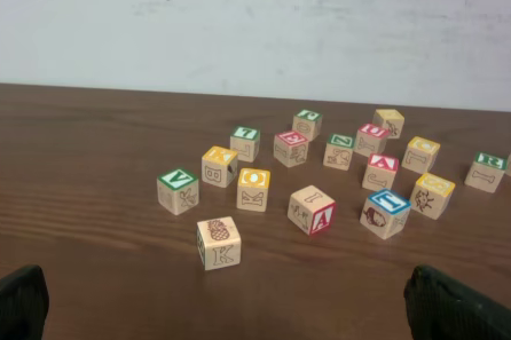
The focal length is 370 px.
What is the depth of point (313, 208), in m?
0.330
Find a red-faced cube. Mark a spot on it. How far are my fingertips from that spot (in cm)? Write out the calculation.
Where the fingertips would meet: pixel (220, 288), depth ≈ 9.5 cm
Red-faced cube: pixel (383, 166), depth ≈ 39.1 cm
Forward = object depth - fingertip depth = 39.1 - 9.5 = 29.6 cm
Right of the fingertips ≈ 16.9 cm
Down from the fingertips ≈ -2.3 cm
Distance = √(forward² + right² + down²) = √(29.6² + 16.9² + (-2.3)²) = 34.2 cm
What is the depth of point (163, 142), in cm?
48.3
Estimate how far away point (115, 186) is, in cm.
40.1
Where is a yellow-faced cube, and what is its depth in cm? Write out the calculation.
Location: (252, 189)
Opposite edges: (251, 209), (255, 169)
Apparent span = √((255 - 251)² + (209 - 169)²) = 40 px
Real span ≈ 4.0 cm
Distance = focal length · real span / apparent span = 370 · 4.0 / 40 = 37.0 cm
